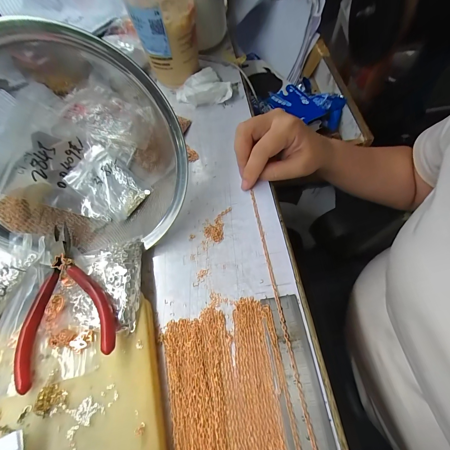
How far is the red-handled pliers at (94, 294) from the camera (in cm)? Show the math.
Edge pixels: (68, 232), (16, 391)
Actual span across the line of sight ~ 12.9 cm
Span in the image = sqrt((68 - 16)**2 + (391 - 232)**2) = 167 px
Focal length ~ 240 px
Distance = focal length * actual span / span in the image = 240 * 12.9 / 167 = 18.5 cm
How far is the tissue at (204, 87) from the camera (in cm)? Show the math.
Edge pixels: (176, 90), (232, 90)
Actual span across the line of sight ~ 7.2 cm
Span in the image = 232 - 176 = 56 px
Distance = focal length * actual span / span in the image = 240 * 7.2 / 56 = 30.9 cm
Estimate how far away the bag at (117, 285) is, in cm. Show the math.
Edge pixels: (130, 241), (130, 332)
Actual span across the line of sight ~ 7.3 cm
Span in the image = 332 - 241 = 91 px
Distance = focal length * actual span / span in the image = 240 * 7.3 / 91 = 19.3 cm
